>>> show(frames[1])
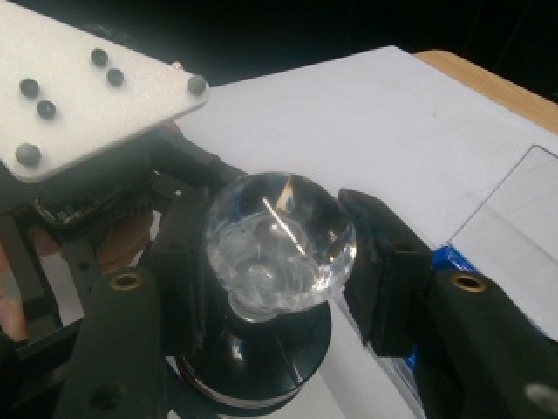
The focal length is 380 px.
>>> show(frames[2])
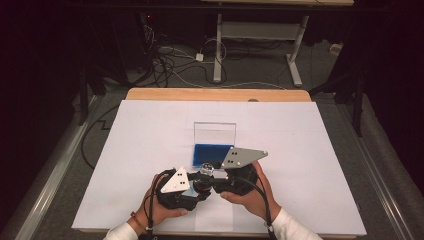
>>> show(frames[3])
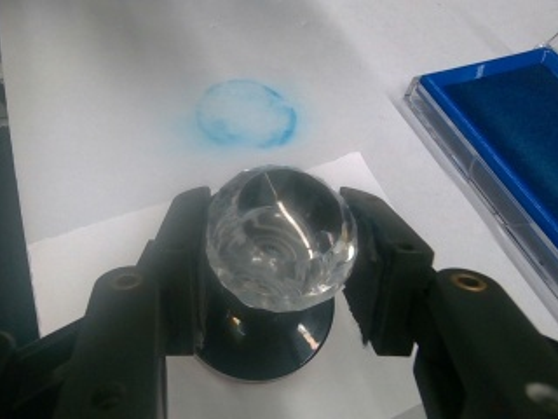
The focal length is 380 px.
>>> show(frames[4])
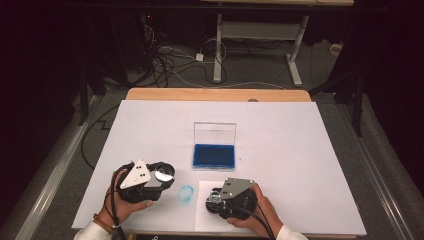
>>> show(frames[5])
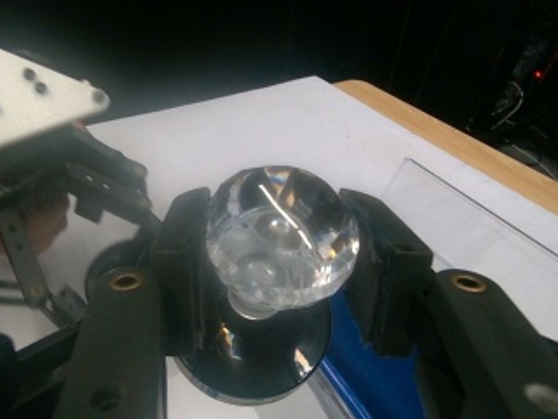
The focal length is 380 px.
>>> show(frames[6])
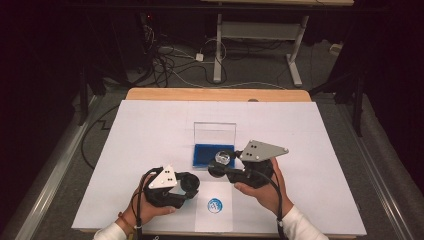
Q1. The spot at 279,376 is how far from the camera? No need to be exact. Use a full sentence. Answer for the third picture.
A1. The image puts the spot at 279,376 at a depth of 11 cm.

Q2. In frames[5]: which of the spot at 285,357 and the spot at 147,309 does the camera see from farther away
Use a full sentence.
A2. From the camera's viewpoint, the farther of the spot at 285,357 and the spot at 147,309 is the spot at 285,357.

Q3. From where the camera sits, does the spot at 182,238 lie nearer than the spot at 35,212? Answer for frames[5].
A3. yes

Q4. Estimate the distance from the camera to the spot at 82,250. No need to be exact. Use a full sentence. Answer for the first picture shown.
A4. The spot at 82,250 appears at a camera distance of 14 cm.

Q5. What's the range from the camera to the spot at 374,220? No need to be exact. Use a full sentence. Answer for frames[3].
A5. The camera is separated from the spot at 374,220 by 8 cm.

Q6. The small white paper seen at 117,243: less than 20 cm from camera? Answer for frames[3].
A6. yes

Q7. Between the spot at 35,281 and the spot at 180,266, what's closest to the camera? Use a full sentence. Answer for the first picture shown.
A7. Out of the spot at 35,281 and the spot at 180,266, closest to the camera is the spot at 180,266.

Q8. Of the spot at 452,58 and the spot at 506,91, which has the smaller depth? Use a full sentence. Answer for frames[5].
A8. Depth-wise, of the spot at 452,58 and the spot at 506,91, the nearer is the spot at 452,58.

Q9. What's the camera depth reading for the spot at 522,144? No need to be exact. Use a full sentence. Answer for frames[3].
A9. Seen from the camera, the spot at 522,144 lies at a depth of 18 cm.

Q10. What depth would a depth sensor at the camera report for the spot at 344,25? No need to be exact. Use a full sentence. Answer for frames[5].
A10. The distance from the camera to the spot at 344,25 comes out to 133 cm.

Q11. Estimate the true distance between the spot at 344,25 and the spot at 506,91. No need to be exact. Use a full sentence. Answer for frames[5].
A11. The distance from the spot at 344,25 to the spot at 506,91 is 90 cm.

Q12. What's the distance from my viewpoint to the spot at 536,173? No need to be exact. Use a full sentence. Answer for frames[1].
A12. The camera is separated from the spot at 536,173 by 24 cm.

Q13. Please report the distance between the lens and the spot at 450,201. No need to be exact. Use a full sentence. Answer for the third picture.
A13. The spot at 450,201 has a depth from the camera of 18 cm.

